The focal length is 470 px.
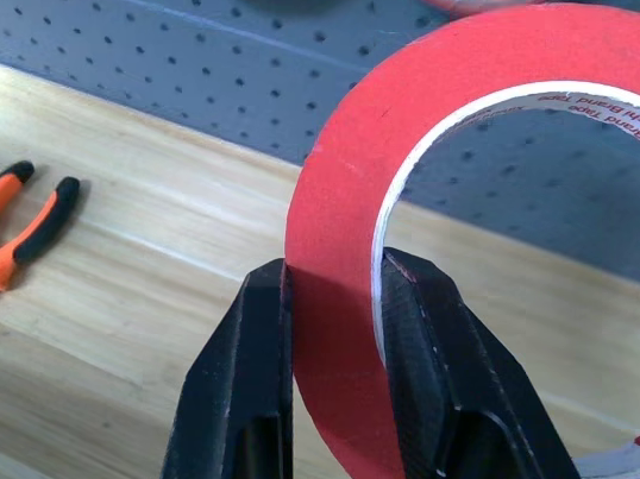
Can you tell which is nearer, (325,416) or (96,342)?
(325,416)

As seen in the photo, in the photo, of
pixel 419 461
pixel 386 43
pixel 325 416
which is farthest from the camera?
pixel 386 43

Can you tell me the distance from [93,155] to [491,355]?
13.31 inches

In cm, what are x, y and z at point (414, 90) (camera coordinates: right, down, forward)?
(1.9, -3.1, 9.8)

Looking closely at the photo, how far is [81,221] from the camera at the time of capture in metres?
0.308

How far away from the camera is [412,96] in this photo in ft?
0.320

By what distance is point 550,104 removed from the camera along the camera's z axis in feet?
0.341

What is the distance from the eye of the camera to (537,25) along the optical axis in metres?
0.098

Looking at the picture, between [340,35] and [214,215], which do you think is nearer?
[340,35]

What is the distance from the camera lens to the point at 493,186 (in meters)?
0.298

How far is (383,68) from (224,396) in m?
0.072

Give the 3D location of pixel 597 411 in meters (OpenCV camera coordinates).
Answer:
(0.164, 0.102, 0.285)

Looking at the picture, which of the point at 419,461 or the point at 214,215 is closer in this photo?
the point at 419,461

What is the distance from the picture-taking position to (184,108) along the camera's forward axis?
0.334 m

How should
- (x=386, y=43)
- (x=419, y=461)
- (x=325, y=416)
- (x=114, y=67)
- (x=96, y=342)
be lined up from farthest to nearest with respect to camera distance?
(x=114, y=67)
(x=96, y=342)
(x=386, y=43)
(x=325, y=416)
(x=419, y=461)

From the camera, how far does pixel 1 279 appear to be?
272mm

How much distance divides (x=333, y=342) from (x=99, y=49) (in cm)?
30.7

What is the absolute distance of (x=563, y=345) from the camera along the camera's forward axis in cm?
30.2

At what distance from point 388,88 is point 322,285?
0.043 m

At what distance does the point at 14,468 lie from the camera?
0.781ft

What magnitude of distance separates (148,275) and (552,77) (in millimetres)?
260

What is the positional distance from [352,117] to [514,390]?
60mm

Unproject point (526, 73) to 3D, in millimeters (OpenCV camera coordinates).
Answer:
(42, -34, 98)
